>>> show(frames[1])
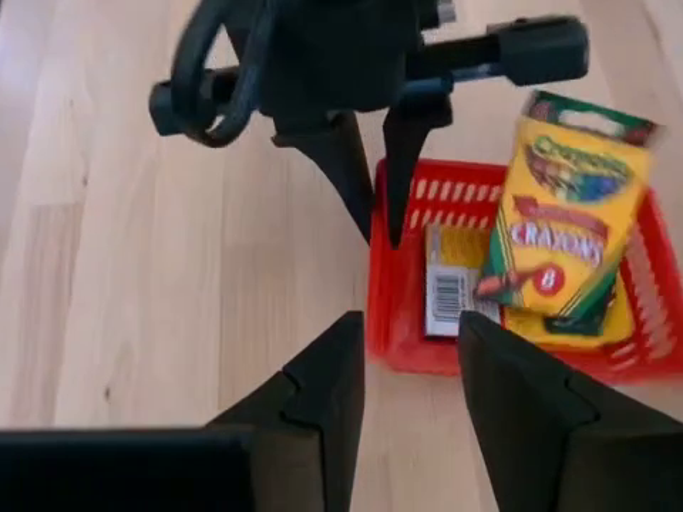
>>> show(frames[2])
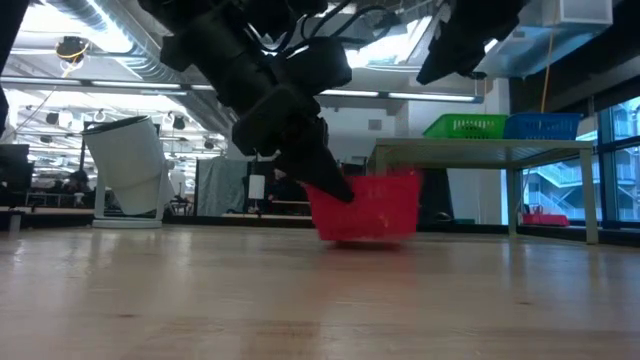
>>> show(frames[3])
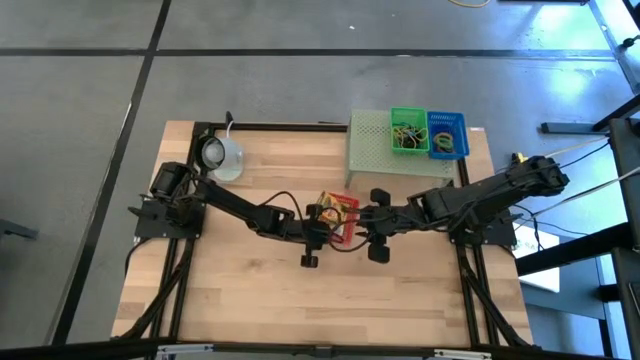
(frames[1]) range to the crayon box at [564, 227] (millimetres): 215
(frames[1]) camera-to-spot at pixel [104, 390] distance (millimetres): 273
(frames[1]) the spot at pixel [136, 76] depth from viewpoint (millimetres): 353
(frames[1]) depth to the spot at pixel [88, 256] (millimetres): 305
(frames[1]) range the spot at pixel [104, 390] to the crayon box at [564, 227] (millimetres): 265
